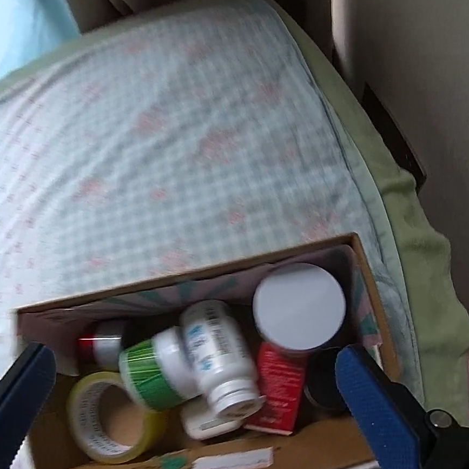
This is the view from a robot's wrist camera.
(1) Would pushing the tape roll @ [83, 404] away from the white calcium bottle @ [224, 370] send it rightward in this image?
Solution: no
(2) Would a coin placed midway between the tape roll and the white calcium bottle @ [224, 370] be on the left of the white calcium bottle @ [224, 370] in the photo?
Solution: yes
